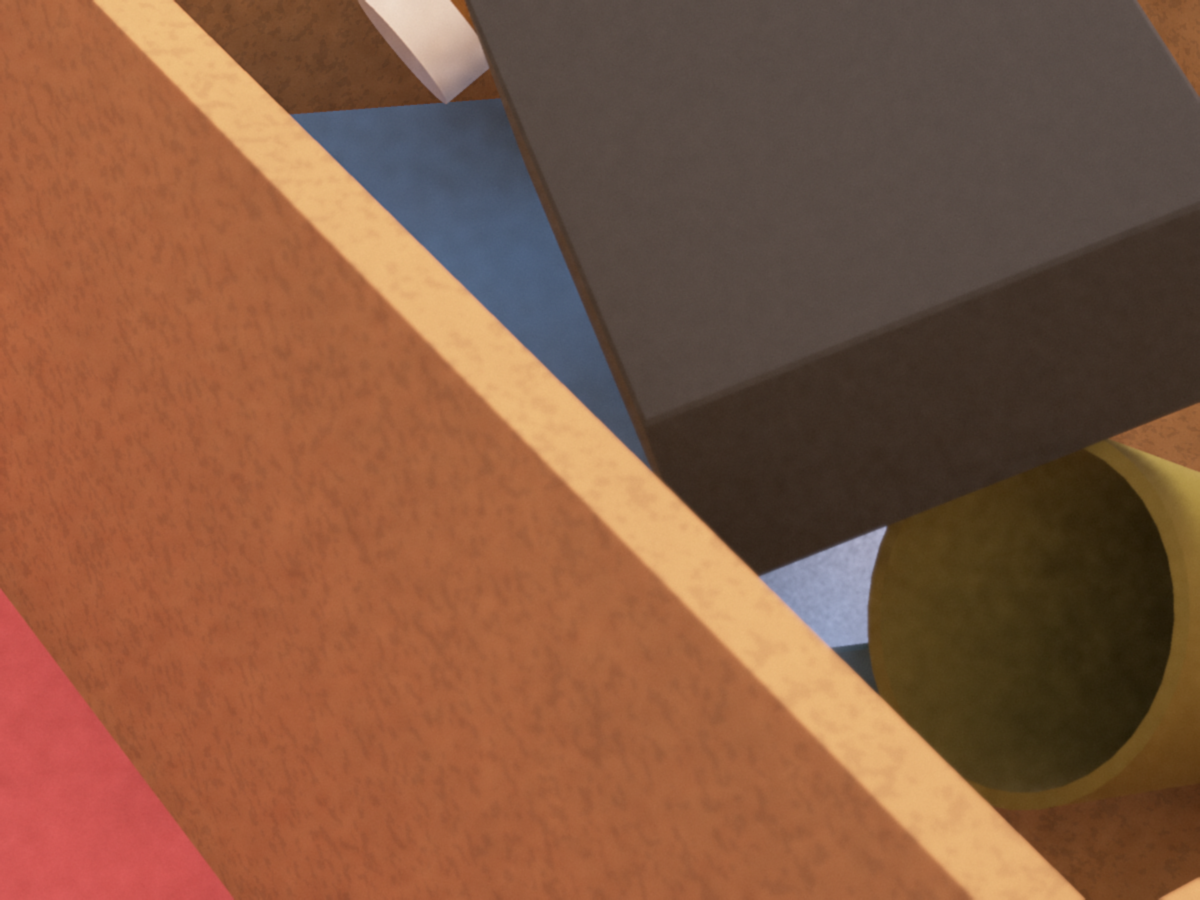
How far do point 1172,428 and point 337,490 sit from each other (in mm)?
286

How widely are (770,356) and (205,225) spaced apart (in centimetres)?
9.2

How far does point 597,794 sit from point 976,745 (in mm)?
141

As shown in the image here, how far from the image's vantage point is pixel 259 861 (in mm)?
529

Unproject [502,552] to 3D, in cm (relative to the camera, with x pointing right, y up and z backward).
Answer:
(-1.4, -1.4, -40.8)

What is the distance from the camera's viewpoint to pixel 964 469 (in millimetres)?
496

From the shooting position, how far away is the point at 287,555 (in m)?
0.472

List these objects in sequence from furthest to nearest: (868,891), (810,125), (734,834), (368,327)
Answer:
1. (810,125)
2. (368,327)
3. (734,834)
4. (868,891)

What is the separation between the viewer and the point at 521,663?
16.31 inches

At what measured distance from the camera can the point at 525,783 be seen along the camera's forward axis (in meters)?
0.426

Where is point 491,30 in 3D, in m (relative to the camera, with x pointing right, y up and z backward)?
(-0.019, 0.075, -0.521)

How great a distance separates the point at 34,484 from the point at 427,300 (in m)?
0.176

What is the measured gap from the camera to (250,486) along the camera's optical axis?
0.476 meters

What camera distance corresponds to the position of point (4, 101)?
0.512 metres

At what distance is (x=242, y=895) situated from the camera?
542mm

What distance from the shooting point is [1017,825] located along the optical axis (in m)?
0.575

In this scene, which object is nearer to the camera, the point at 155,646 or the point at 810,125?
the point at 810,125

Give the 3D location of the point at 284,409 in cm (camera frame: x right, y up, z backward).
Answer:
(-4.9, 0.6, -45.5)

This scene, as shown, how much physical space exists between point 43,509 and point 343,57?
0.612ft

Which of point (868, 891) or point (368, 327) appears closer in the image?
point (868, 891)

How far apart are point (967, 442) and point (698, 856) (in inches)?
4.94

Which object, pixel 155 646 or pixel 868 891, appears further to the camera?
pixel 155 646

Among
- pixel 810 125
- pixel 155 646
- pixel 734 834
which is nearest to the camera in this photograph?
pixel 734 834
